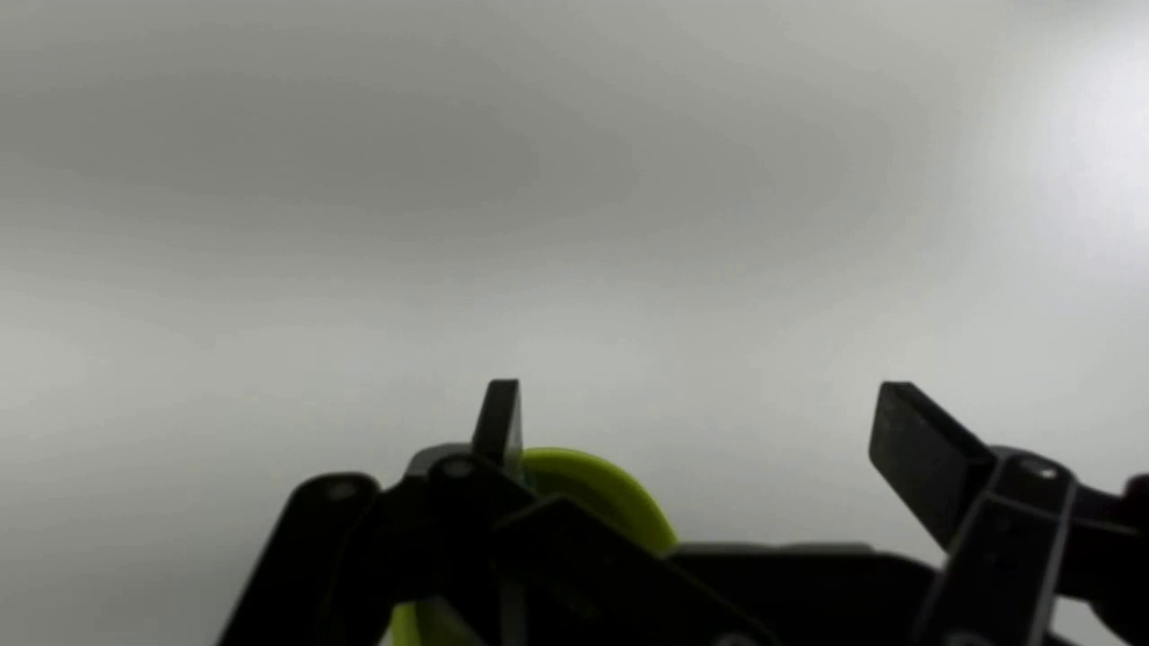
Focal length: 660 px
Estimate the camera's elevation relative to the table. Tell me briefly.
The camera is at 0.292 m.
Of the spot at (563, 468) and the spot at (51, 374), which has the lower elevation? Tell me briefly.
It's the spot at (51, 374).
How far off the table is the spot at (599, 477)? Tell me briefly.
It's 0.092 m up.
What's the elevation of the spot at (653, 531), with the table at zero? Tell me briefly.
Its height is 0.089 m.
